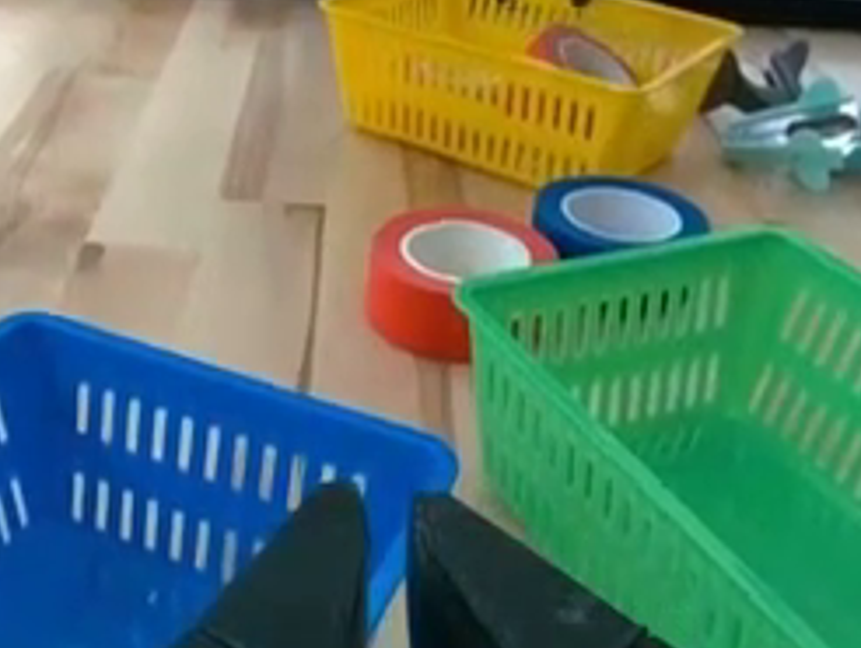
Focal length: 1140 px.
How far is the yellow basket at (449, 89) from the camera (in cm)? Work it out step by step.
Real span ~ 16.6 cm
Opposite edges: (330, 32), (691, 118)
Span in the image = sqrt((691 - 330)**2 + (118 - 32)**2) = 371 px
Depth = focal length * real span / span in the image = 1140 * 16.6 / 371 = 51.0 cm
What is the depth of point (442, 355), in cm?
38.0
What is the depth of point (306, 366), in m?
0.376
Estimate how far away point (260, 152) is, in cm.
51.7
